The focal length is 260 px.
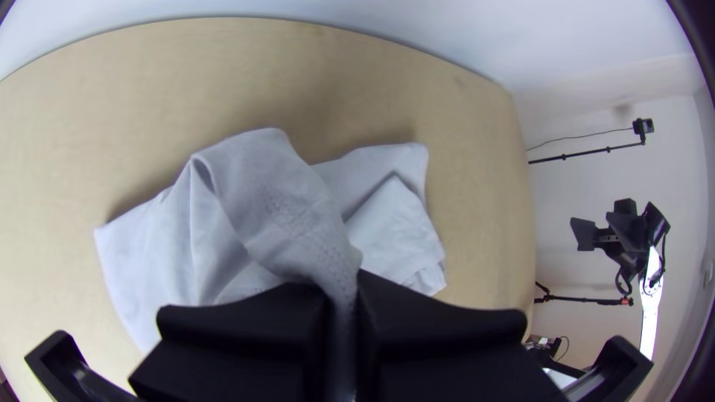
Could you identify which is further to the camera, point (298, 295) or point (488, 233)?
point (488, 233)

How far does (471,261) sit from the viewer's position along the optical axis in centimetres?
40.4

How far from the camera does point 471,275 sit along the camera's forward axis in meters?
0.40

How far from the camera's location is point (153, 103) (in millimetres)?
189

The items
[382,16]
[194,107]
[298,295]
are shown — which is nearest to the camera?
[298,295]

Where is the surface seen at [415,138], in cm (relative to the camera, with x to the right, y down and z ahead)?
(10.7, -9.4, 35.0)

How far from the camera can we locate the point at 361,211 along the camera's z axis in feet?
0.83

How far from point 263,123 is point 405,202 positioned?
170 millimetres

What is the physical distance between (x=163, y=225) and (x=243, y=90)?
15.6 centimetres

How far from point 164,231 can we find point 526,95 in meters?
1.08

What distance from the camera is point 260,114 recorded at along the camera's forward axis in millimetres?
245

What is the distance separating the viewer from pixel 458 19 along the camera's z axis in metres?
0.33

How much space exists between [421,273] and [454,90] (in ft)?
1.13

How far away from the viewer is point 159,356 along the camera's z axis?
0.106ft

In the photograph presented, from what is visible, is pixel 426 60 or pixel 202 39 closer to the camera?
pixel 202 39

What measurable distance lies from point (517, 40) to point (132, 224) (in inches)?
28.11

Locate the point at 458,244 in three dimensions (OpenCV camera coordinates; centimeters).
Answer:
(19.0, 6.6, 38.4)

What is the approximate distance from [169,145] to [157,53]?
0.367 ft

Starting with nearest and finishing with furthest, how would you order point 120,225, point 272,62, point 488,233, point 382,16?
point 120,225
point 272,62
point 382,16
point 488,233

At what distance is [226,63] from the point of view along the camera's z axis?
0.743 ft

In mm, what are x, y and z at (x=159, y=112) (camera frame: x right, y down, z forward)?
(-177, -90, 192)

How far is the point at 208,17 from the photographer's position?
23.2cm
